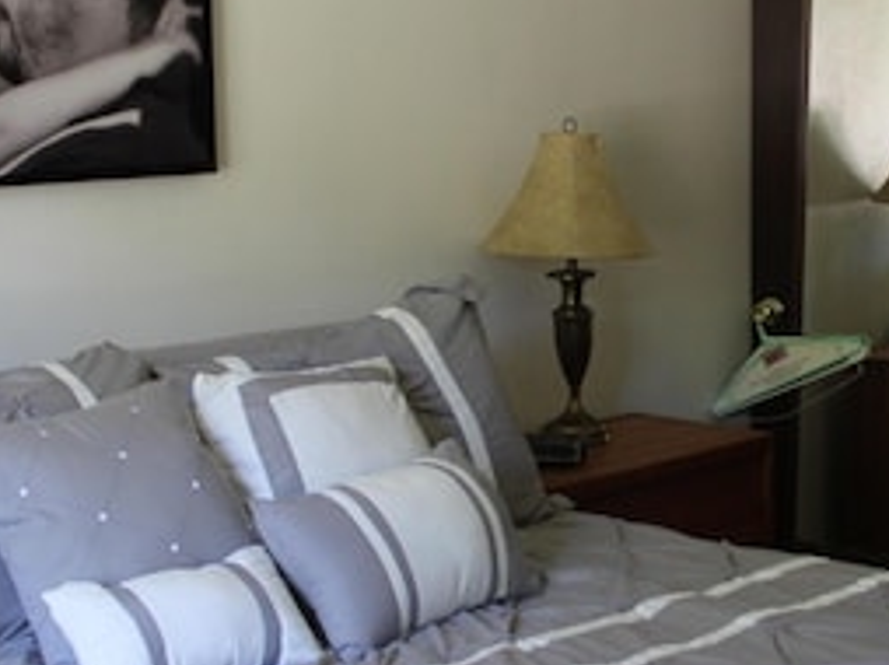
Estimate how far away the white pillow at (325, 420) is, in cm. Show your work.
Edges: (207, 439), (415, 410)
Real span ~ 32.0 cm
Span in pixels = sqrt((415 - 207)**2 + (439 - 410)**2) = 210 px
Focal length ~ 1980 px
Distance from the camera = focal length * real span / span in pixels = 1980 * 32.0 / 210 = 301.7 cm
